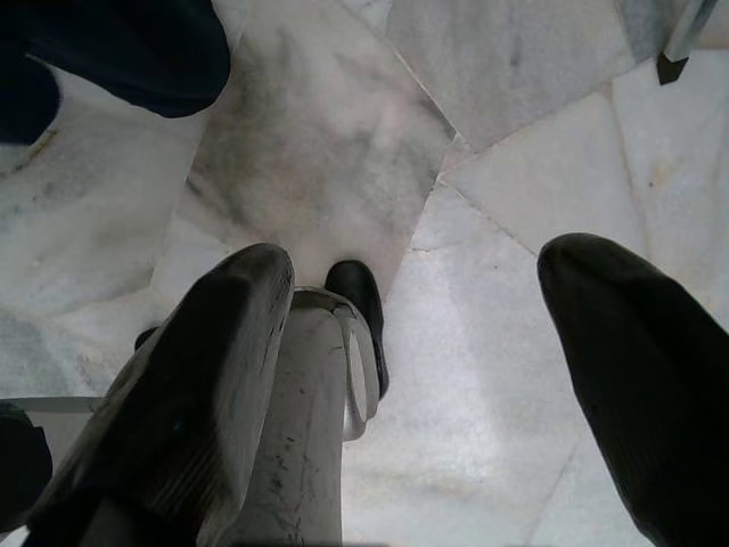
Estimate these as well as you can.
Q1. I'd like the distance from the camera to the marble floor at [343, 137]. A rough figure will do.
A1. It's roughly 60 centimeters from the lens.

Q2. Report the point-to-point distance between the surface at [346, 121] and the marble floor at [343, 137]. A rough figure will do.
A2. About 2 centimeters apart.

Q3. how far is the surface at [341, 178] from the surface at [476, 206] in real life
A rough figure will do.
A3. Best guess: 18 centimeters.

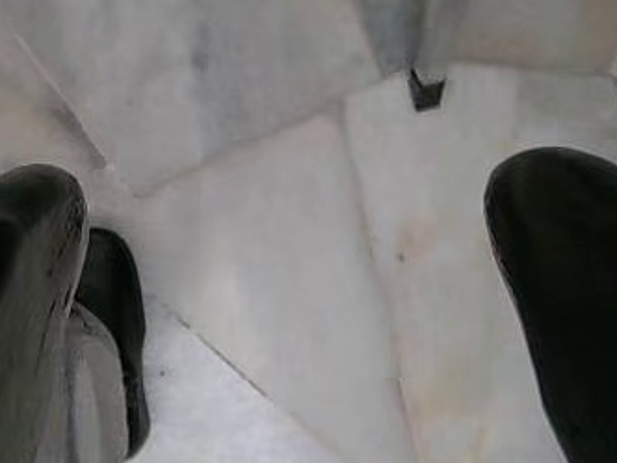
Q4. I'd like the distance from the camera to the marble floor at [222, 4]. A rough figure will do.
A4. It's roughly 60 centimeters from the lens.

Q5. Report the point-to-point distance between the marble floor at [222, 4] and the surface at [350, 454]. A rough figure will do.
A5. About 39 centimeters apart.

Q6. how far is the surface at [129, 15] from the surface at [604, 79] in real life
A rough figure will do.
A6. Best guess: 40 centimeters.

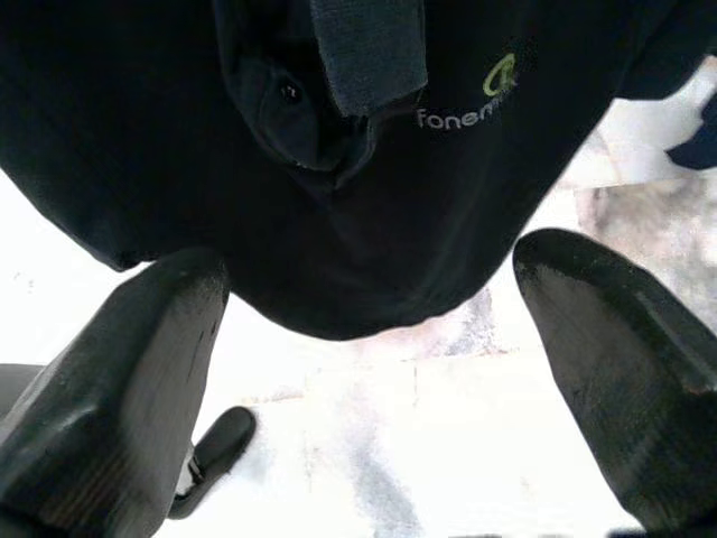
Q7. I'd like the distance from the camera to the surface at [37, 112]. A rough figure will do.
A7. It's roughly 17 centimeters from the lens.

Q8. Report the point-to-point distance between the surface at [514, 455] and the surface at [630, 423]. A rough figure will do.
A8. About 68 centimeters apart.

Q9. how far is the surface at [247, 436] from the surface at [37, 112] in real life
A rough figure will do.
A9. Best guess: 66 centimeters.

